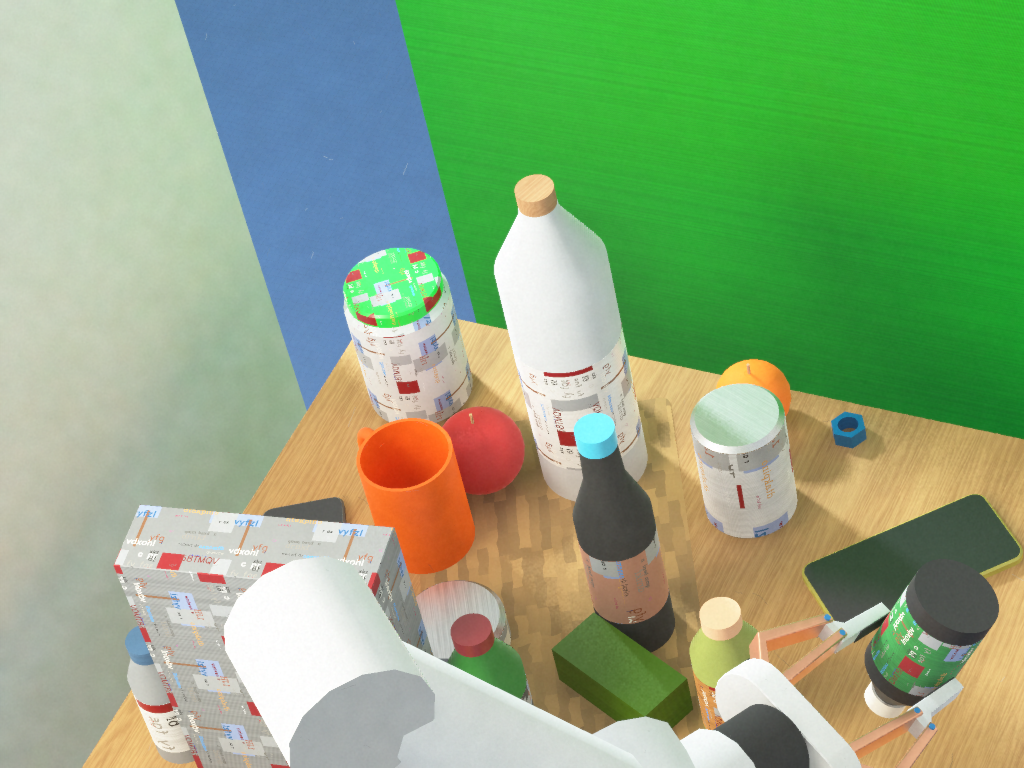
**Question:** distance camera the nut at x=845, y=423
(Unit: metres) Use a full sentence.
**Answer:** The camera sees the nut at x=845, y=423 at a depth of 2.38 m.

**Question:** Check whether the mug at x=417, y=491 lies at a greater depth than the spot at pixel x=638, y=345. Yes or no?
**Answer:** No.

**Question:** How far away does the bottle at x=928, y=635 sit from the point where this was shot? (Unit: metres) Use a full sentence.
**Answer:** The z-distance from the camera to the bottle at x=928, y=635 is 1.98 m.

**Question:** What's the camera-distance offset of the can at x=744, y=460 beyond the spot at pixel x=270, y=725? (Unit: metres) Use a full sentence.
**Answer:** Depth-wise, the can at x=744, y=460 exceeds the spot at pixel x=270, y=725 by 0.50 m.

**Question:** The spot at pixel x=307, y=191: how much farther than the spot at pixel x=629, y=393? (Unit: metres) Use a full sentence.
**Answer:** Measured from the camera, the spot at pixel x=307, y=191 sits behind the spot at pixel x=629, y=393 by 1.57 m.

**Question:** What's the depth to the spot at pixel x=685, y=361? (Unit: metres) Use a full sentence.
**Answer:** The camera sees the spot at pixel x=685, y=361 at a depth of 2.71 m.

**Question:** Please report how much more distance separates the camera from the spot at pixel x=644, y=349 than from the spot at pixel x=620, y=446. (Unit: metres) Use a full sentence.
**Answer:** Measured from the camera, the spot at pixel x=644, y=349 sits behind the spot at pixel x=620, y=446 by 0.39 m.

